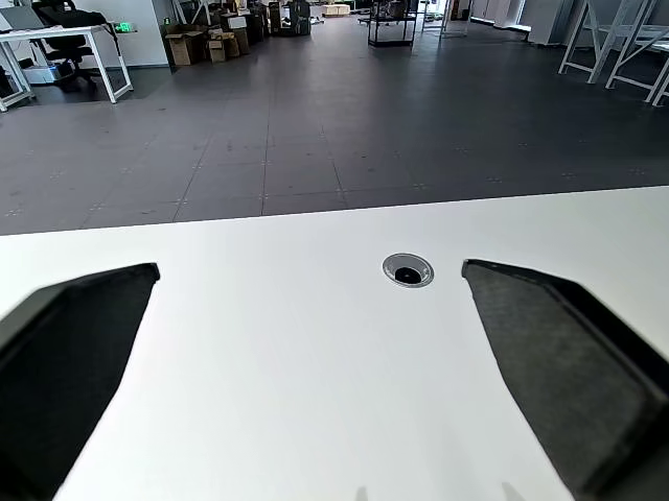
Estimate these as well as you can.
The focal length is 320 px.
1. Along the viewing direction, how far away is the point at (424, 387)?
Depth: 11.6 inches.
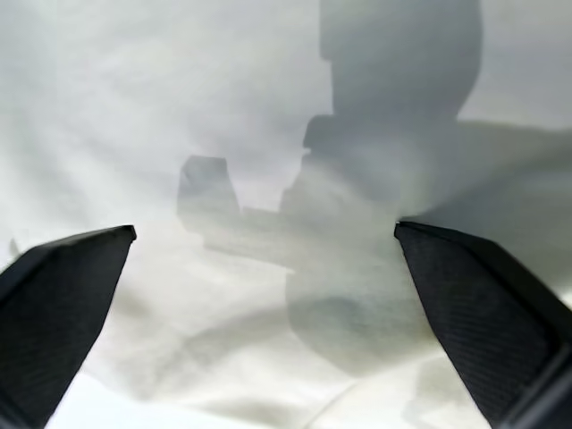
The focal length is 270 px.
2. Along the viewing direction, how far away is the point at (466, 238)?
Depth: 2.8 inches.
